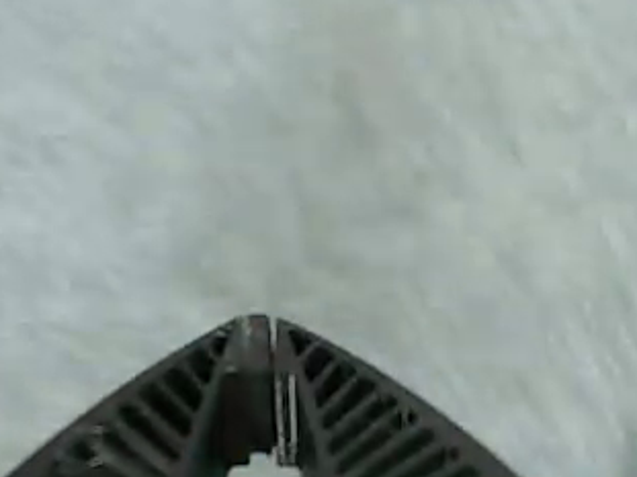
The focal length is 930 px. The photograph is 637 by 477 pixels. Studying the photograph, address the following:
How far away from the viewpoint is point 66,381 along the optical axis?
1.015 ft

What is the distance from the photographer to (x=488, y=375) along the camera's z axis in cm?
34.7

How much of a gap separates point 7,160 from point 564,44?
0.777 feet

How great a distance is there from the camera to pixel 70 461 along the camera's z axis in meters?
0.099

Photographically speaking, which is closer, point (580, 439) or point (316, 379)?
point (316, 379)

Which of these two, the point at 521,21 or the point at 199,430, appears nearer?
the point at 199,430

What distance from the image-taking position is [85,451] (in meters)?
0.102

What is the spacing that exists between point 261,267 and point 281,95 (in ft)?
0.230

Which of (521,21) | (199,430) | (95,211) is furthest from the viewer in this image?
(521,21)

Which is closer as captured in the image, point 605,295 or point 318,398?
point 318,398

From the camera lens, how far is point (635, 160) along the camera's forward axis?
1.296ft

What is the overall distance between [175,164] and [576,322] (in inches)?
6.51

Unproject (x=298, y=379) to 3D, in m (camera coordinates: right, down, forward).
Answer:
(-0.003, 0.018, 0.118)

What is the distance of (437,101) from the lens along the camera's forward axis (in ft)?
1.239

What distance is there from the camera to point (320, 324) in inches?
13.25

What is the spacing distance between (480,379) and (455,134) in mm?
99

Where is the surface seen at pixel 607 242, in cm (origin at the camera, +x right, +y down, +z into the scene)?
(11.7, 0.2, 37.9)

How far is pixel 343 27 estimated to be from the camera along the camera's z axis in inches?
14.82

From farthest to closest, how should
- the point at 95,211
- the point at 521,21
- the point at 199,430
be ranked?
1. the point at 521,21
2. the point at 95,211
3. the point at 199,430

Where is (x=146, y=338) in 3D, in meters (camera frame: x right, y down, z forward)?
(-0.059, 0.034, 0.320)

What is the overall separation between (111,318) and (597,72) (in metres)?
0.232

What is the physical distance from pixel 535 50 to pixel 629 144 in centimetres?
5.6

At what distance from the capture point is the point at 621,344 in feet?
1.202
